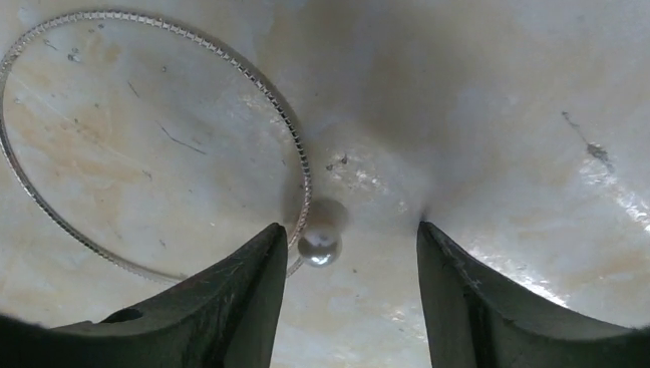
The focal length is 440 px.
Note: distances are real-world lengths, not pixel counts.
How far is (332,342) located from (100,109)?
13.3 centimetres

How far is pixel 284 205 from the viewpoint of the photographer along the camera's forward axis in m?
0.152

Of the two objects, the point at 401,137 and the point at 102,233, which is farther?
the point at 102,233

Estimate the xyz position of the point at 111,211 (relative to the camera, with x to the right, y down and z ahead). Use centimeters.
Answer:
(-7.9, 1.0, 16.8)

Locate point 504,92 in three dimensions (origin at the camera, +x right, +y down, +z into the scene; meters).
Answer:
(0.049, -0.025, 0.114)

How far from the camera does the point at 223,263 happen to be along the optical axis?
0.347 ft

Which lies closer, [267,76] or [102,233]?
[267,76]

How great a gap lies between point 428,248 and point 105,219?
12.3 centimetres

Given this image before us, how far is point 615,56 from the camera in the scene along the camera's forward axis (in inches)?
4.05

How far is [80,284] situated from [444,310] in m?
0.170

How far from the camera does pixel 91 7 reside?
121mm

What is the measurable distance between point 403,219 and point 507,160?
40 millimetres

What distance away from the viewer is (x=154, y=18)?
11.9 cm

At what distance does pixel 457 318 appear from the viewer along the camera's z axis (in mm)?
85

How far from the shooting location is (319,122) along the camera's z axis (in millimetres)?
130

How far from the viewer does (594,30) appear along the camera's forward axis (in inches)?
3.95

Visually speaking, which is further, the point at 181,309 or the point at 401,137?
the point at 401,137
